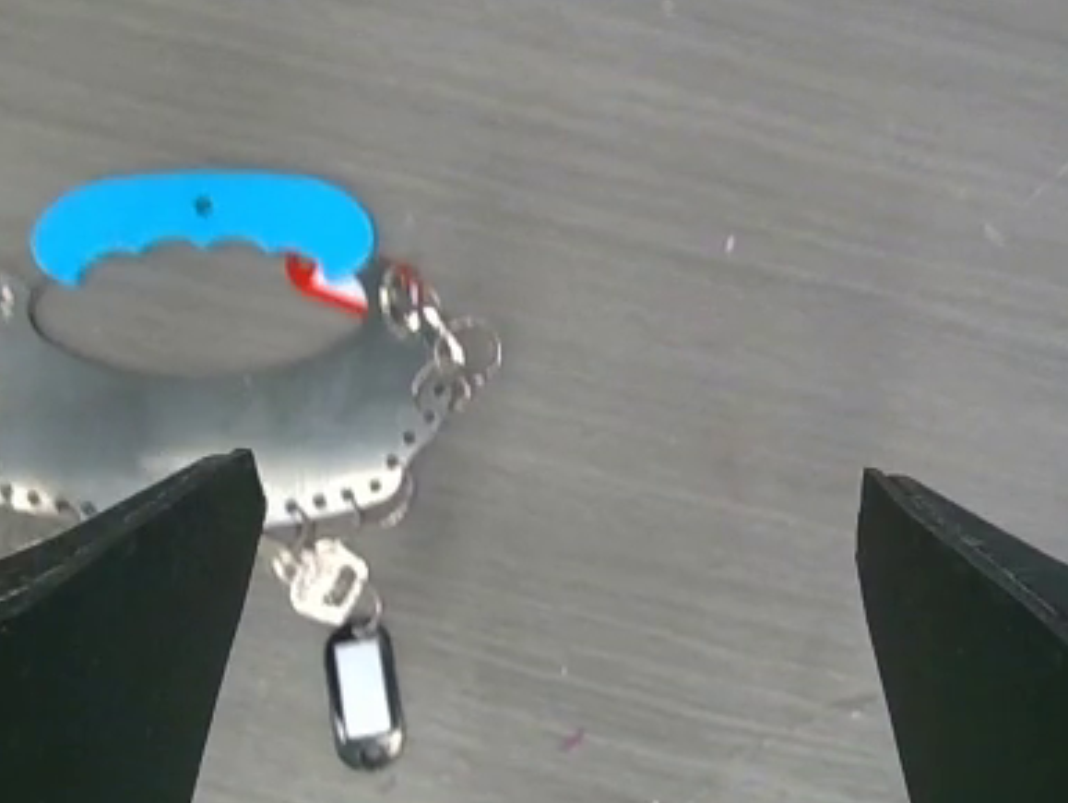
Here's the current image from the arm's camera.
> With pixel columns counted from the left edge, is the centre column minus the black tag at column 361, row 652's column negative or positive?
Positive.
> Compared with the blue handle at column 286, row 214, does the black tag at column 361, row 652 have more room between it and the photo's top edge?
Yes.
